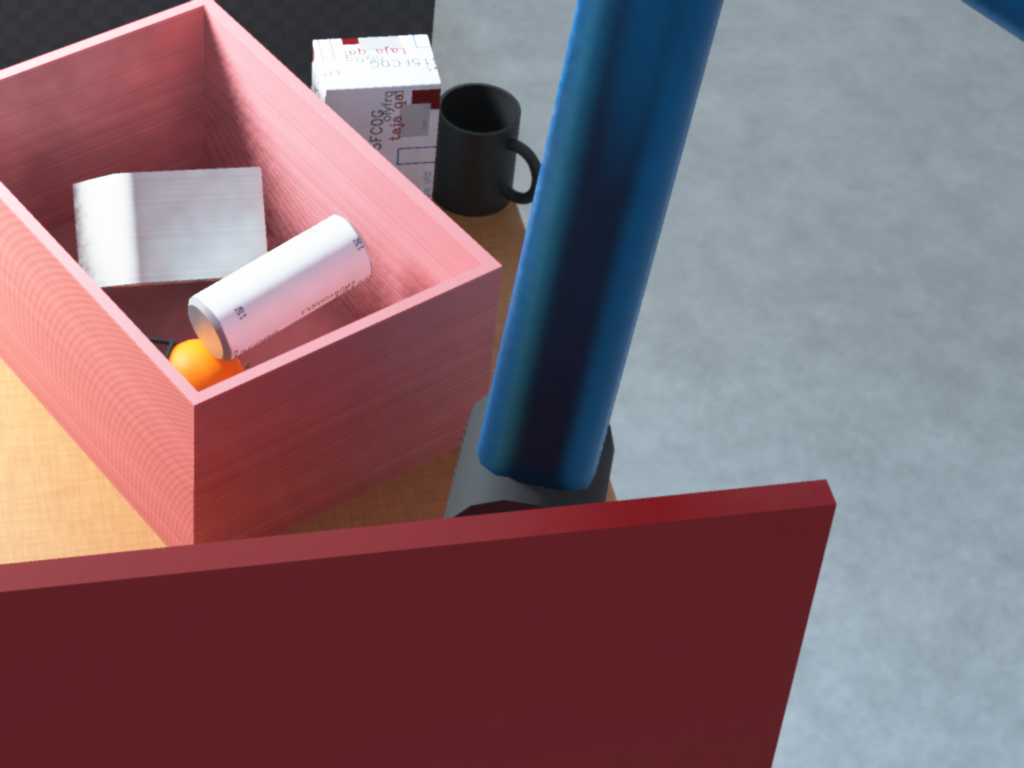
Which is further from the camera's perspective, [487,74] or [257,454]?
[487,74]

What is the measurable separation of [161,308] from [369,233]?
0.18 meters

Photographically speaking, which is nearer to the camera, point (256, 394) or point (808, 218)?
point (256, 394)

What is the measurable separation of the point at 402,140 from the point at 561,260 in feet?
1.70

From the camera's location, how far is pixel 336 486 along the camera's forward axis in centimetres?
192.9

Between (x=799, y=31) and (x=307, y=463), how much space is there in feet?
7.23

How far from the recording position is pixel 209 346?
1.93 metres

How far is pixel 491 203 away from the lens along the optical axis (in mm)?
2187

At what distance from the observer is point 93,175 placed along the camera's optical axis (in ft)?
6.97

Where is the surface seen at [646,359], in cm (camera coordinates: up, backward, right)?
(3.1, -339.6, 17.2)

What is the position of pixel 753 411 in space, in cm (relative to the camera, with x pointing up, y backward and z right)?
(-3.5, -334.4, 30.4)

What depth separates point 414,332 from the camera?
1.88 meters

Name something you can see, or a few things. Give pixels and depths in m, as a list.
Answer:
- bin (169, 225): 1.959 m

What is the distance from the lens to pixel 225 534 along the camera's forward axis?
6.161 feet

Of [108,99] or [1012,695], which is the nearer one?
[108,99]

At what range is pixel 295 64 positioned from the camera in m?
2.54

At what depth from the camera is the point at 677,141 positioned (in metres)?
1.55

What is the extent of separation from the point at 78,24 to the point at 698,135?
1.45 meters
